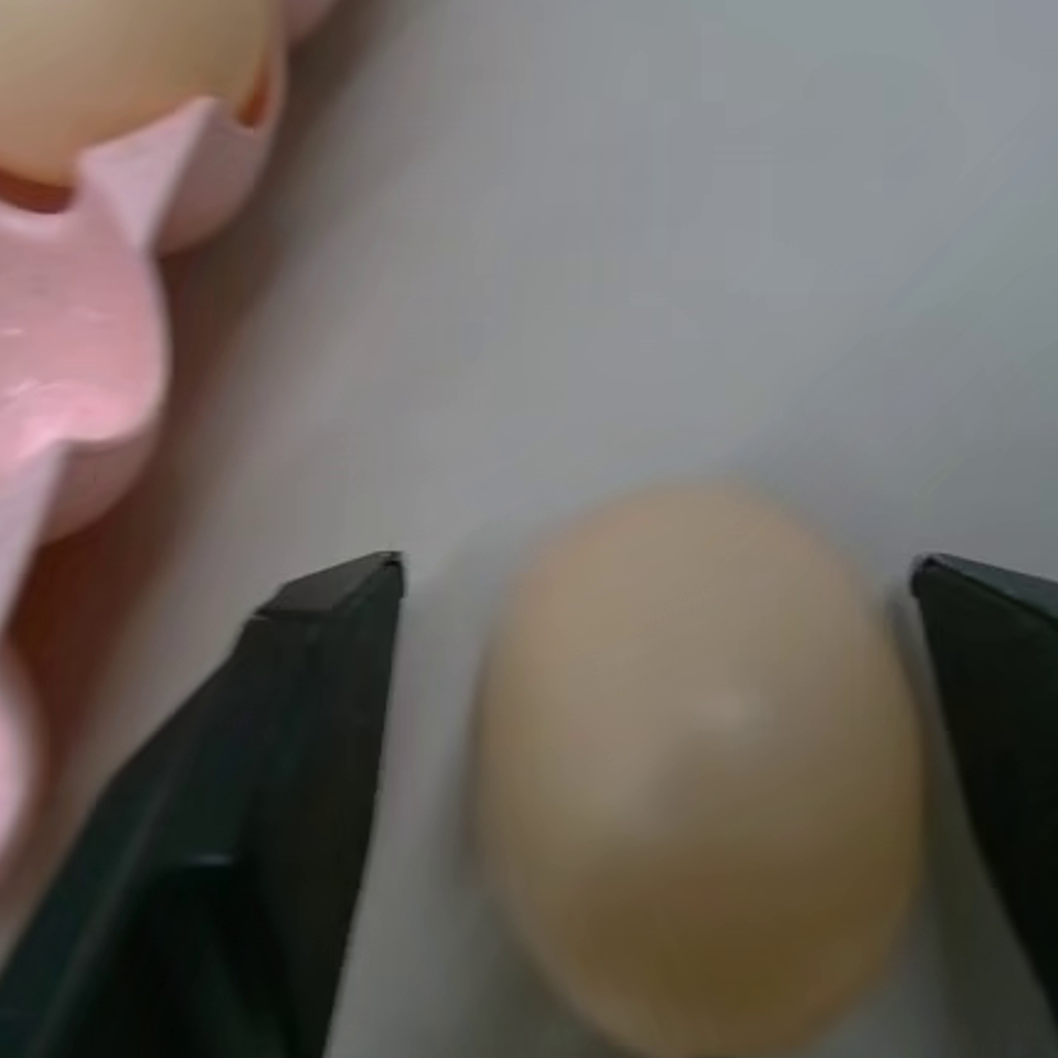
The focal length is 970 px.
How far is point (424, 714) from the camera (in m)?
0.101
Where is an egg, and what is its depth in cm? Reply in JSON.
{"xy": [697, 724], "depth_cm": 7.9}
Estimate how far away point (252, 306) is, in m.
0.134
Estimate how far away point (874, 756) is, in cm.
8.1
